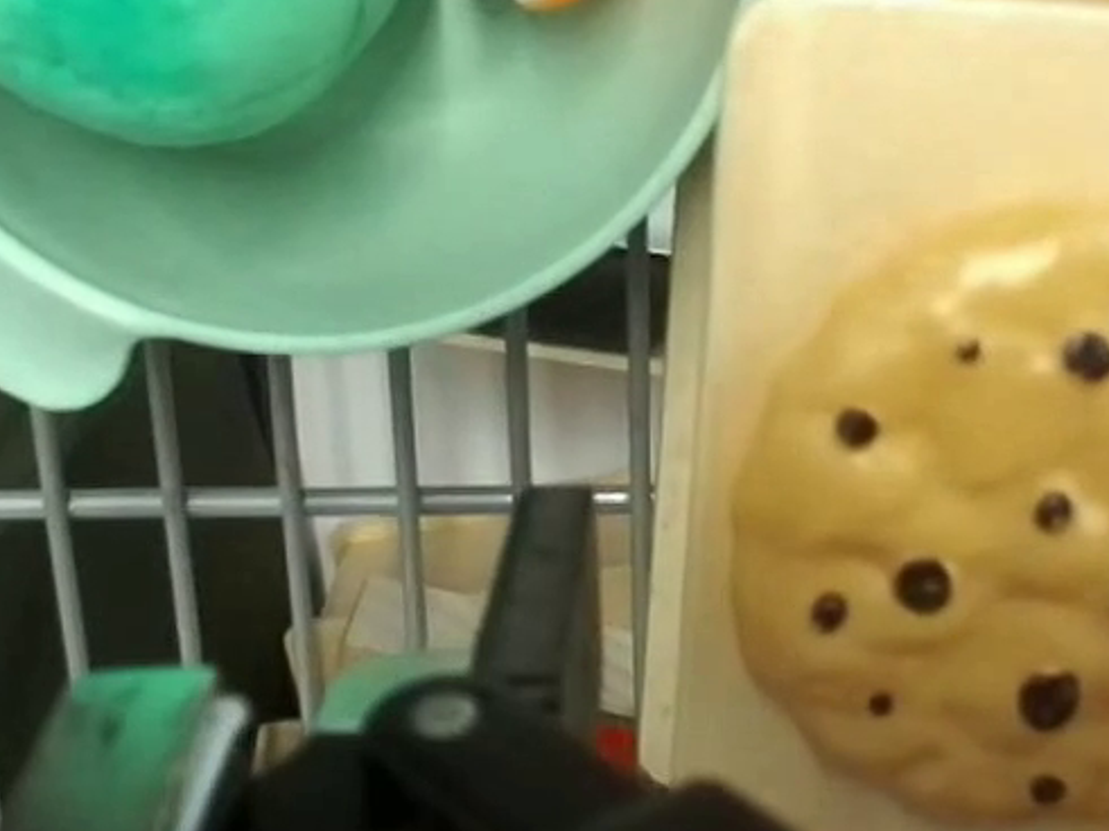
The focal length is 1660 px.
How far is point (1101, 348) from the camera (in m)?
0.152
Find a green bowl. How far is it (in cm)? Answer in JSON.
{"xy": [353, 233], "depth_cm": 23.9}
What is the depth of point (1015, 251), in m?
0.153
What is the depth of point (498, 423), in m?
0.291
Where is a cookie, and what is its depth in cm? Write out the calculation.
Pixel: (1064, 500)
Edges: (1071, 204), (1071, 814)
Span in the image = 814 - 204 = 610 px
Physical span ~ 6.2 cm
Depth = focal length * physical span / span in the image = 1660 * 6.2 / 610 = 16.9 cm
